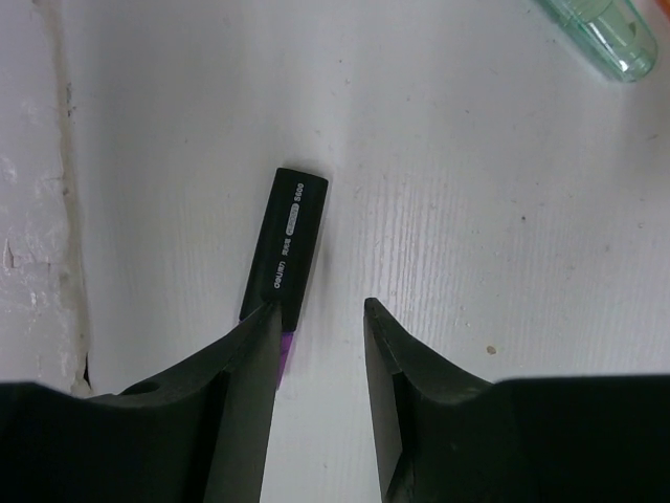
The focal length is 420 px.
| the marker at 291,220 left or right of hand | left |
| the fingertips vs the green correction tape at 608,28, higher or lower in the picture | lower |
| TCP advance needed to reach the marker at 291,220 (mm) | 48 |
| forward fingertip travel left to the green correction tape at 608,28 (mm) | 105 |
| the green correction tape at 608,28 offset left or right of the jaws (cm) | 12.2 to the right |
